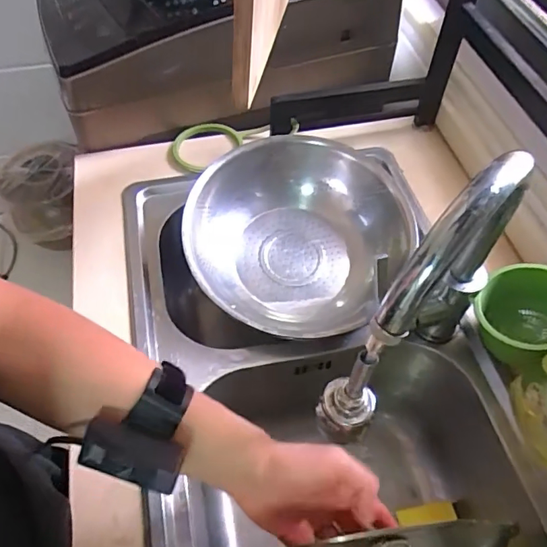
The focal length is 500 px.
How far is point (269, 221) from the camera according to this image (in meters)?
0.741

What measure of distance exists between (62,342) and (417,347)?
16.97 inches

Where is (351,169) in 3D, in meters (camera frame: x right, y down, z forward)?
(0.106, -0.146, 0.700)

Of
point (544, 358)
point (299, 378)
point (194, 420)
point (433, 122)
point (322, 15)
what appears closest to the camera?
point (194, 420)

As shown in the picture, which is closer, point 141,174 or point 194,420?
point 194,420

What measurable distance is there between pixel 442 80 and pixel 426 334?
40.3cm

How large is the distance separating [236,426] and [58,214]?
1.241 metres

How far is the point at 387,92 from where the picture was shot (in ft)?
2.514

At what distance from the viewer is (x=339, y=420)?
44.1 cm

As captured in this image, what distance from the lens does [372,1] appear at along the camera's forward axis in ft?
2.548

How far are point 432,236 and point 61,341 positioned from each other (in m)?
0.263

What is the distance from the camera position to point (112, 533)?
1.606 ft

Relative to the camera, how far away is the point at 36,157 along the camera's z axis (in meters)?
1.500

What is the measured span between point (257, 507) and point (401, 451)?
390 mm

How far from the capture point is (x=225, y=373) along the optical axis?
588mm

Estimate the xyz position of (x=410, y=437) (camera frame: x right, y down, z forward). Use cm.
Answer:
(18.8, 22.7, 72.2)

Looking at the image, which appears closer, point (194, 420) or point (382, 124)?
point (194, 420)

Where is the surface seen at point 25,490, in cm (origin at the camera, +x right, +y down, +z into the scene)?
(-19.5, 17.0, 38.5)

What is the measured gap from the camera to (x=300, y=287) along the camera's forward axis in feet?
2.324

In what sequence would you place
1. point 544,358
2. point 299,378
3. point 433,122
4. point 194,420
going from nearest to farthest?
point 194,420 < point 544,358 < point 299,378 < point 433,122

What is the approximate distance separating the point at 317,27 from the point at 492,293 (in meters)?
0.472

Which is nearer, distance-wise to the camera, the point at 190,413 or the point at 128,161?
the point at 190,413

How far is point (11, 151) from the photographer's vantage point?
155.0 cm
